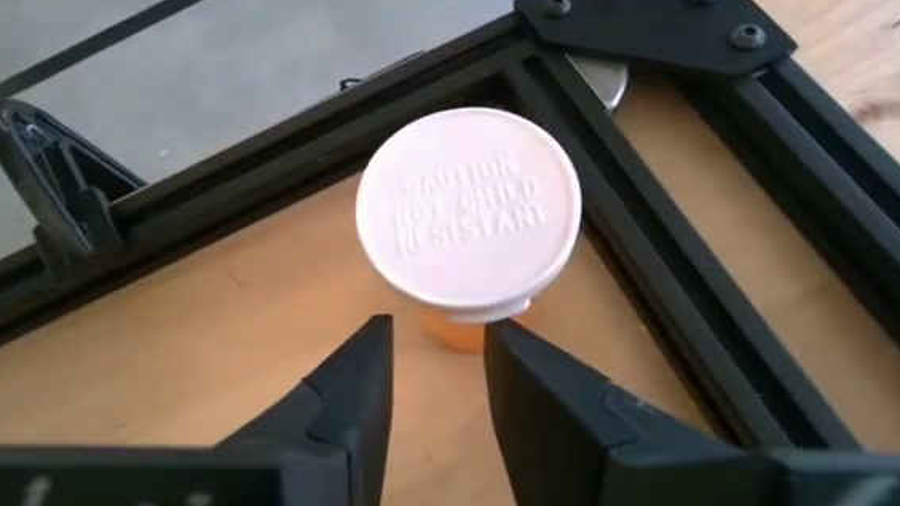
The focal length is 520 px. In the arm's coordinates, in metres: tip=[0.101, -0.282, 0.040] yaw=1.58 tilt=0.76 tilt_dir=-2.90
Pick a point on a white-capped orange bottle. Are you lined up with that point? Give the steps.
White-capped orange bottle: pixel (469, 197)
Spot straight below the gripper: (439, 330)
Gap right in the picture ≈ 0.008 m
Gap up in the picture ≈ 0.023 m
Picture right, in the arm's axes = (cos(yaw), sin(yaw)) = (cos(1.58), sin(1.58)) = (-0.009, 1.000)
Picture up, in the arm's axes = (-sin(yaw), cos(yaw)) = (-1.000, -0.009)
Move = gap right · picture right + gap up · picture up = 0.008 · (-0.009, 1.000) + 0.023 · (-1.000, -0.009) = (-0.023, 0.008) m
Target = tip + move = (0.101, -0.282) + (-0.023, 0.008) = (0.078, -0.274) m
Distance to move = √((-0.023)² + 0.008²) = 0.024 m
Lined up (within 0.02 m)? 0.024 ≥ 0.02, so no
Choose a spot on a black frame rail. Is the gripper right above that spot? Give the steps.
Black frame rail: pixel (655, 13)
Spot straight below the gripper: (439, 330)
Gap right in the picture ≈ 0.068 m
Gap up in the picture ≈ 0.104 m
Picture right, in the arm's axes = (cos(yaw), sin(yaw)) = (cos(1.58), sin(1.58)) = (-0.009, 1.000)
Picture up, in the arm's axes = (-sin(yaw), cos(yaw)) = (-1.000, -0.009)
Move = gap right · picture right + gap up · picture up = 0.068 · (-0.009, 1.000) + 0.104 · (-1.000, -0.009) = (-0.105, 0.067) m
Target = tip + move = (0.101, -0.282) + (-0.105, 0.067) = (-0.004, -0.215) m
Distance to move = √((-0.105)² + 0.067²) = 0.125 m
Lined up (within 0.02 m)? 0.125 ≥ 0.02, so no
